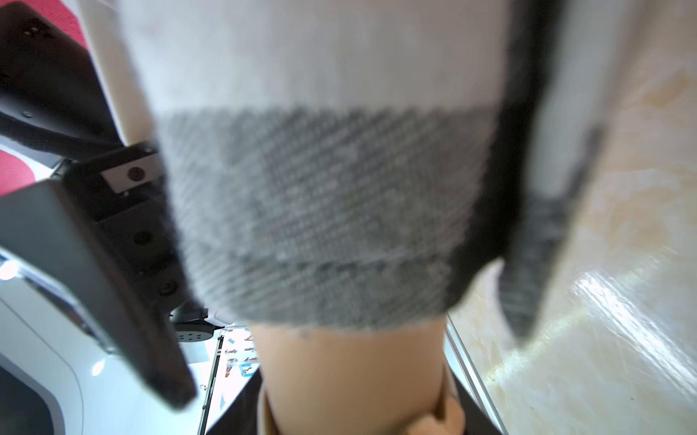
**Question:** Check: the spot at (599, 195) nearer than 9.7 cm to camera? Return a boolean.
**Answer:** false

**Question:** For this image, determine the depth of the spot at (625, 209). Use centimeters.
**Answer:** 15.8 cm

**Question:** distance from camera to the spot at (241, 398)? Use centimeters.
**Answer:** 6.8 cm

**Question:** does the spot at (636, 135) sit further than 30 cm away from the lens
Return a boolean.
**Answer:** false

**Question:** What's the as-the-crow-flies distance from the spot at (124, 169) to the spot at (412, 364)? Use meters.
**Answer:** 0.113 m

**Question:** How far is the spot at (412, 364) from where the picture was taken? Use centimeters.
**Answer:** 6.2 cm

